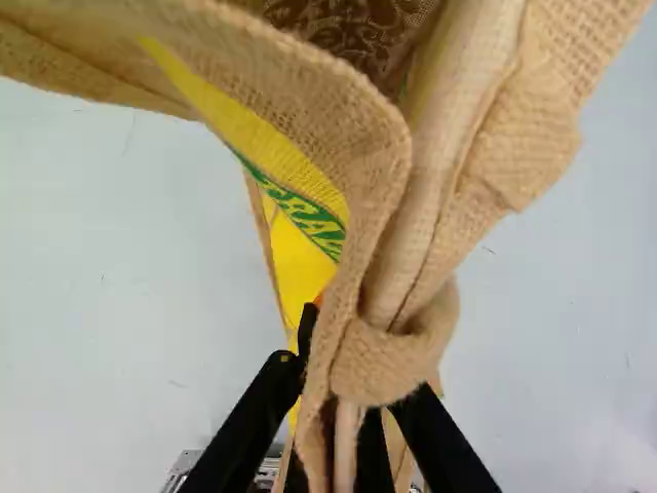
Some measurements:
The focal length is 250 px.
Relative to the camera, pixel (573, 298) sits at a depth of 58.8 cm.
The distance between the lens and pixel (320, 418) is 9.8 cm.
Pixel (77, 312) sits 55.9 cm from the camera.
